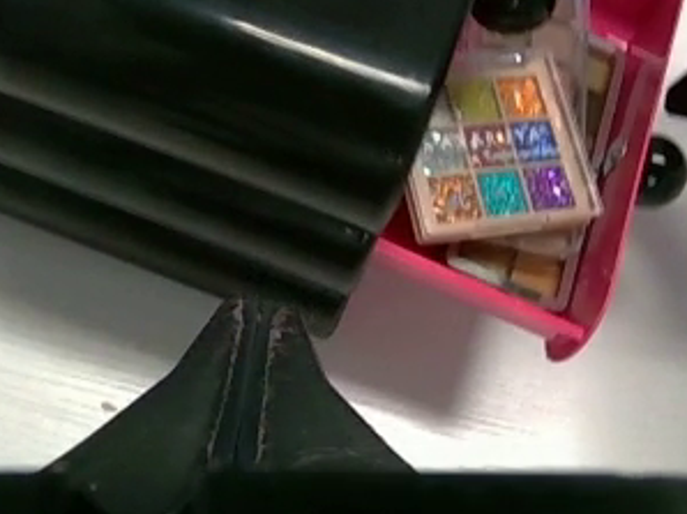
[request] Can you tell me whether the surface at (x=95, y=263) or the surface at (x=174, y=482) is closer to the camera?
[reply] The surface at (x=174, y=482).
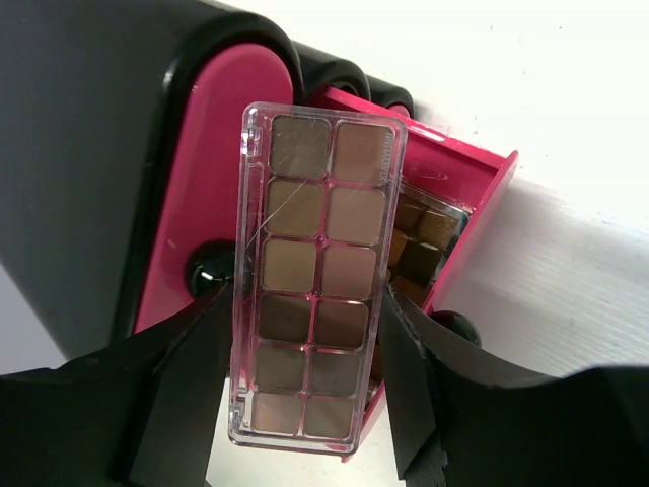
[request] Can you tell me whether the surface at (x=307, y=228) or the surface at (x=33, y=62) is closer to the camera?
[reply] The surface at (x=307, y=228).
